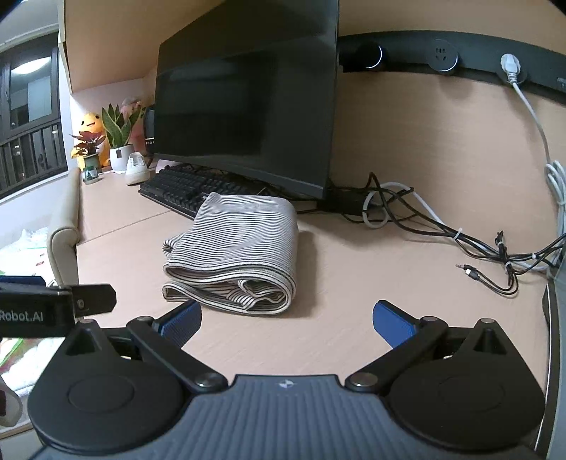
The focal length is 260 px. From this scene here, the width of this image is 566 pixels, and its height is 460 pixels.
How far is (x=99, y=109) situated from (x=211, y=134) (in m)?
1.484

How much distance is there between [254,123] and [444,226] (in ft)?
1.222

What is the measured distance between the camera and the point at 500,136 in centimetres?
30.7

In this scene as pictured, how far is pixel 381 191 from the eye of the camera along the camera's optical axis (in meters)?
0.423

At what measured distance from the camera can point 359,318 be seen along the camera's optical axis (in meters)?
0.278

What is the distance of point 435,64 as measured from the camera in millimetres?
315

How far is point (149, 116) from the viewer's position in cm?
96.1

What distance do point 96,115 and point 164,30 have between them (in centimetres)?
88.1

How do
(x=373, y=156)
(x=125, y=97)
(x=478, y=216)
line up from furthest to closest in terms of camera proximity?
(x=125, y=97), (x=373, y=156), (x=478, y=216)

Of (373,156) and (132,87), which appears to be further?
(132,87)

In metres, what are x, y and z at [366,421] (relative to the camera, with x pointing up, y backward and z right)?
(-0.036, -0.042, 0.016)

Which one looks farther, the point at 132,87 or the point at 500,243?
the point at 132,87

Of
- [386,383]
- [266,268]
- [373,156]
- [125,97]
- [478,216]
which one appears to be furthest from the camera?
[125,97]

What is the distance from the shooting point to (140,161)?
0.889 meters

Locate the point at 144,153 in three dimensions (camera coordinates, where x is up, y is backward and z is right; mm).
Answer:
(449, -1177, -727)

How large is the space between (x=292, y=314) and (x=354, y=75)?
48.4 centimetres

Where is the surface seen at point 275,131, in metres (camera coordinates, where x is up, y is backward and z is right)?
(0.173, -0.395, -0.016)

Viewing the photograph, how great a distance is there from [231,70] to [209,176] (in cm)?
25.7

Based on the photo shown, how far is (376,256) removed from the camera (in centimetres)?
39.0

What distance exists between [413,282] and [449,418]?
12.80 inches

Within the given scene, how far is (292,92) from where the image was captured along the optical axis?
0.347 m

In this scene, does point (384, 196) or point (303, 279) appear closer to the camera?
point (303, 279)

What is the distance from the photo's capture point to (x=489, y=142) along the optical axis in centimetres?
32.8
